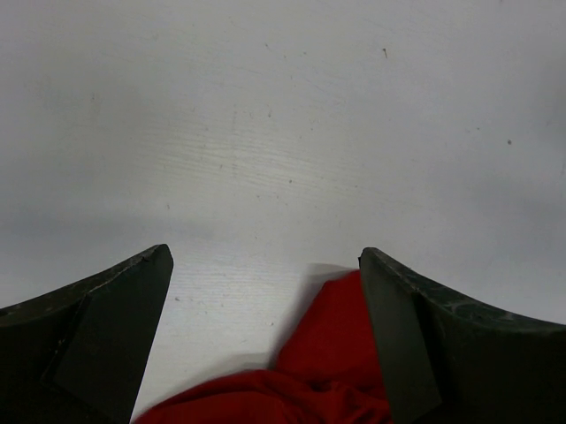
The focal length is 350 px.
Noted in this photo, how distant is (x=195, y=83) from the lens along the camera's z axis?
285mm

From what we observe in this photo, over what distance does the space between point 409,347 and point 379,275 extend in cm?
3.0

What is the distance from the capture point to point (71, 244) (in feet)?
0.87

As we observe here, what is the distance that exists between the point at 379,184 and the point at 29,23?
32.1 cm

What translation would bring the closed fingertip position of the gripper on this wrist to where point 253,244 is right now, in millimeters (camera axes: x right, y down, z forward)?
(-16, 10, 169)

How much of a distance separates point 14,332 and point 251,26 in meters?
0.30

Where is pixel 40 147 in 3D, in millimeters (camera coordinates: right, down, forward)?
(-173, -50, 252)

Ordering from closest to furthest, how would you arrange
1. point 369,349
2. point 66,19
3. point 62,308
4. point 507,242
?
point 62,308 < point 66,19 < point 369,349 < point 507,242

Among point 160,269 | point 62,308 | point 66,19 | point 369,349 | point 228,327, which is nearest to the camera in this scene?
point 62,308

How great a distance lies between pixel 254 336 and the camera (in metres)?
0.33

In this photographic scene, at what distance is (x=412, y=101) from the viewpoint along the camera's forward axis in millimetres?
362

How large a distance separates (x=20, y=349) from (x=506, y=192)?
0.49 metres

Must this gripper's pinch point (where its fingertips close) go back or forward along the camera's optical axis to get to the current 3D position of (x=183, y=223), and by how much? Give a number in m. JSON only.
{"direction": "forward", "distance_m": 0.145}

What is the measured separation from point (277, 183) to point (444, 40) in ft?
0.80

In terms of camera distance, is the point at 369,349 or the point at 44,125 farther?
the point at 369,349

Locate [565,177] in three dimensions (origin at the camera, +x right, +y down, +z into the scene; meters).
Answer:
(0.390, -0.050, 0.463)

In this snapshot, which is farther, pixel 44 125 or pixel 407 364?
pixel 44 125

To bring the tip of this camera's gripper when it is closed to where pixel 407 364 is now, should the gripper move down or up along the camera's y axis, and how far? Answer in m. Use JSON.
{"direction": "down", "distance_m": 0.025}

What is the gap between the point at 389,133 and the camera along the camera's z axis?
35.6 centimetres

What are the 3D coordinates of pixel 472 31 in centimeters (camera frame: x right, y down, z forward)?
(21.8, -20.4, 38.0)

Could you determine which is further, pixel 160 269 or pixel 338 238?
pixel 338 238

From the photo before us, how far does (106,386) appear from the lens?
0.317ft

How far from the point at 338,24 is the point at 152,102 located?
0.612 ft

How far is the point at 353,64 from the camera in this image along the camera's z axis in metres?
0.33

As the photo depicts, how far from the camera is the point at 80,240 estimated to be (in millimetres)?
268

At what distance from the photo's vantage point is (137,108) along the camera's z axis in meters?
0.27

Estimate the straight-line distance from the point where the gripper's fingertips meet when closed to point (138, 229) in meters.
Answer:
0.17
